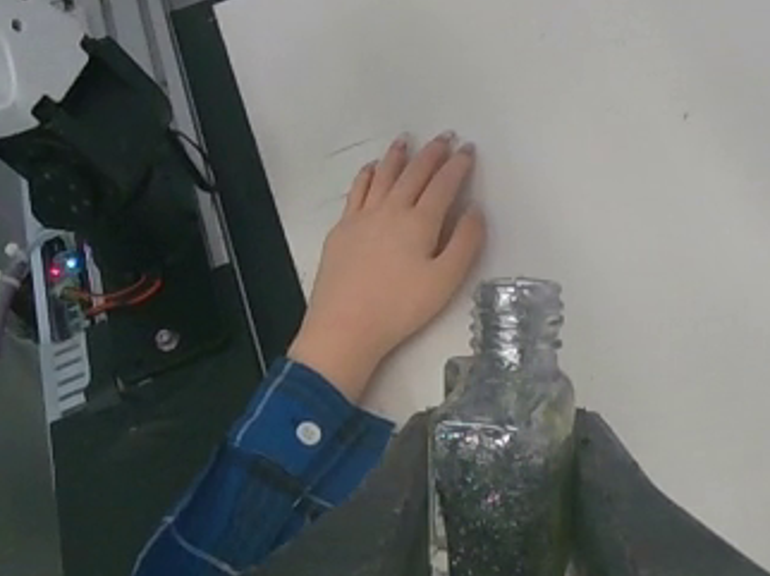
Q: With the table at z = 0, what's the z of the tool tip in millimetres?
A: The tips are 319mm up.
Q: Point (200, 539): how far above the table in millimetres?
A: Its height is 57mm.
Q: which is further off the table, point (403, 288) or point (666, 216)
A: It's point (403, 288).
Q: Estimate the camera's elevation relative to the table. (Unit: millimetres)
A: The camera is at 453mm.
